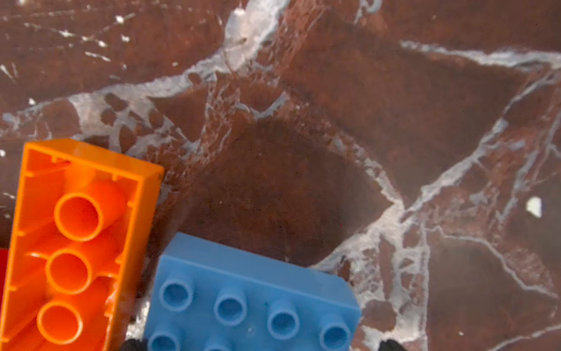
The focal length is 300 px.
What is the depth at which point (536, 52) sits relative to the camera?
0.347ft

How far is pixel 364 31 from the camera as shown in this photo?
0.099 metres

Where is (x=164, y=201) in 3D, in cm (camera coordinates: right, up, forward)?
(-4.1, -0.9, 10.2)

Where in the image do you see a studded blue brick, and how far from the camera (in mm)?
(252, 314), 90 mm

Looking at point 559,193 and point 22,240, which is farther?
point 559,193

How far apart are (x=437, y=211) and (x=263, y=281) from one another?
0.220 feet

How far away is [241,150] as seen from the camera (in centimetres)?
10.1

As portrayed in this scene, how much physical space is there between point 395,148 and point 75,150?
0.100m

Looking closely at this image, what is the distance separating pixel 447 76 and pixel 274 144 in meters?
0.060

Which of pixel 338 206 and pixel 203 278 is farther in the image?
pixel 338 206

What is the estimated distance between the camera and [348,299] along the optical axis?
96mm

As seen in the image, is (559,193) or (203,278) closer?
(203,278)

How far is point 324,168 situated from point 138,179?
2.35 inches

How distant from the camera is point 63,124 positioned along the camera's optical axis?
9.4 centimetres

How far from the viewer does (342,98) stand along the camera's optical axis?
0.102 meters

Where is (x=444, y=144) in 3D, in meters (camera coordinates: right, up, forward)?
(0.055, 0.010, 0.108)

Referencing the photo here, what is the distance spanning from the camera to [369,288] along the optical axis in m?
0.115

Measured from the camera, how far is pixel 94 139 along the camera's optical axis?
96mm
